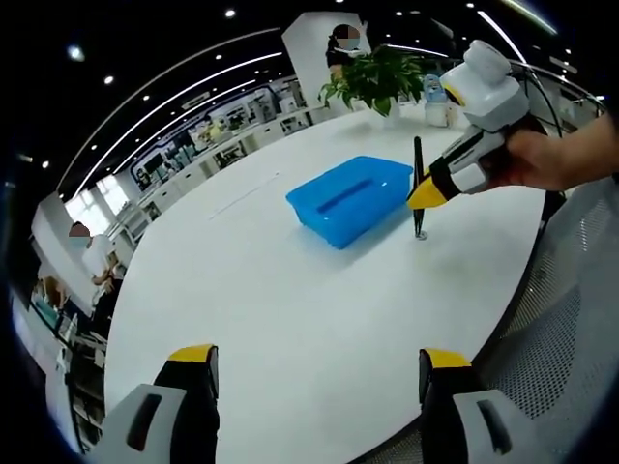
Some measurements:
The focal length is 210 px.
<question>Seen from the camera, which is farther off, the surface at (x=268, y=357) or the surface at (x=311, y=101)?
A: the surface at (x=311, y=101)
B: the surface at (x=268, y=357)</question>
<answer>A</answer>
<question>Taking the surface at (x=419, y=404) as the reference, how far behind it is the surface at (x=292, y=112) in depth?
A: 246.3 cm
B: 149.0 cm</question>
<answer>A</answer>
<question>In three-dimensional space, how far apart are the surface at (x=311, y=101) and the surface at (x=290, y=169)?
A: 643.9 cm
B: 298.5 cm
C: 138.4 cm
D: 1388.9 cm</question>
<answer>B</answer>
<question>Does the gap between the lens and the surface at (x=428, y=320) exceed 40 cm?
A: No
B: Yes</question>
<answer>A</answer>
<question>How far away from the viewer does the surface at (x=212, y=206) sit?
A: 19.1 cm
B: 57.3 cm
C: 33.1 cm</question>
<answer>B</answer>
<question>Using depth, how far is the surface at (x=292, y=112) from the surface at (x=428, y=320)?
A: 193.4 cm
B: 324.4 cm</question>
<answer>B</answer>
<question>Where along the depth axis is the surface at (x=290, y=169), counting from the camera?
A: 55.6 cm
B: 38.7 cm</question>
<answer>A</answer>
